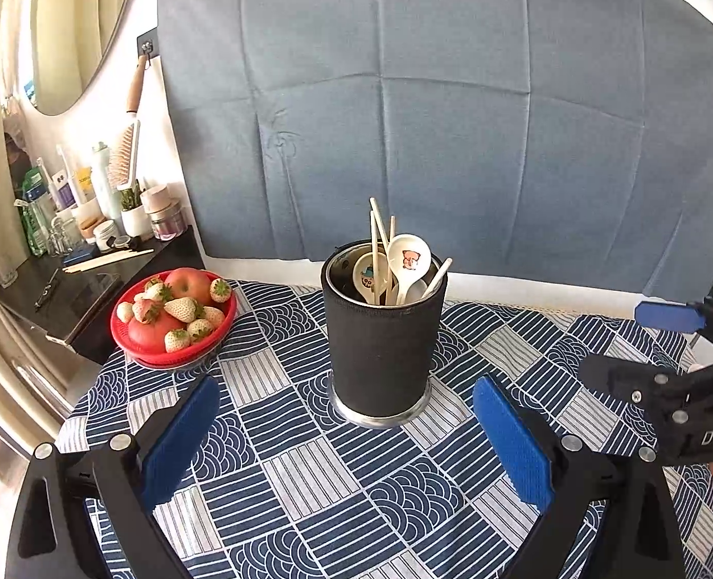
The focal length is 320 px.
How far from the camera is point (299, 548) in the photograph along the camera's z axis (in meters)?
0.21

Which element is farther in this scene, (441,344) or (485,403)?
(441,344)

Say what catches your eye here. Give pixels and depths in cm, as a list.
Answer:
- black cylindrical holder [382, 354]: 25.0 cm
- blue patterned bench [325, 472]: 27.2 cm

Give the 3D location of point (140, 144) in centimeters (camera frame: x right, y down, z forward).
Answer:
(-43.1, -29.1, 47.6)

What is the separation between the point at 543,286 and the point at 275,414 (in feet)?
1.55

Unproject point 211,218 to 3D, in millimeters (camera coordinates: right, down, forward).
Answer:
(-278, -136, 552)

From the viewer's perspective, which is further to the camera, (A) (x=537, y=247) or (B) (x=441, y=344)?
(A) (x=537, y=247)

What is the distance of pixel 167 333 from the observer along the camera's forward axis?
308 mm

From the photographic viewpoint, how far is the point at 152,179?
1.717ft

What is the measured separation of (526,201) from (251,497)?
513 millimetres

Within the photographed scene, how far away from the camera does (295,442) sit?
0.30 meters

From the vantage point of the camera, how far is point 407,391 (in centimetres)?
29.5

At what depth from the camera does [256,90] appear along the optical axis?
0.39 metres

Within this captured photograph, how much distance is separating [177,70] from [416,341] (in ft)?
1.83

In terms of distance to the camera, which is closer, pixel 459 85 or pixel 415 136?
pixel 459 85

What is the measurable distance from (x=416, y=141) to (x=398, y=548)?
47.5 centimetres

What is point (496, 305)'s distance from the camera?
0.46 m

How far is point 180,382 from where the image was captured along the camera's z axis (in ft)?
1.15
